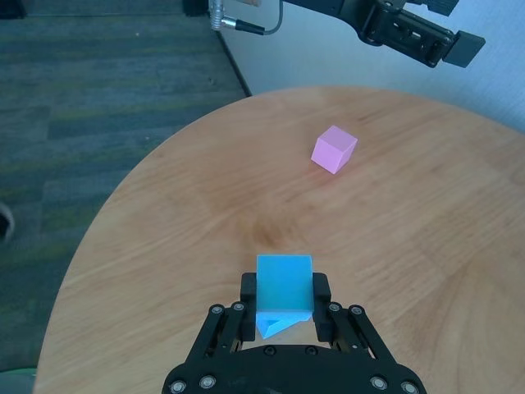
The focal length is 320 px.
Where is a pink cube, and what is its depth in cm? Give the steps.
Pixel: (336, 144)
Edge pixels: (323, 167), (343, 131)
Span in the image = √((343 − 323)² + (167 − 131)²) = 41 px
True span ≈ 4.1 cm
Depth = focal length × true span ÷ span in the image = 320 × 4.1 ÷ 41 = 32.0 cm
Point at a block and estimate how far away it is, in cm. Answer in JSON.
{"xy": [285, 286], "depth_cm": 16.9}
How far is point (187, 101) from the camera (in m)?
1.574
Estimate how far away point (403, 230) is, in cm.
29.9
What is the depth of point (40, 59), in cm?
165.1
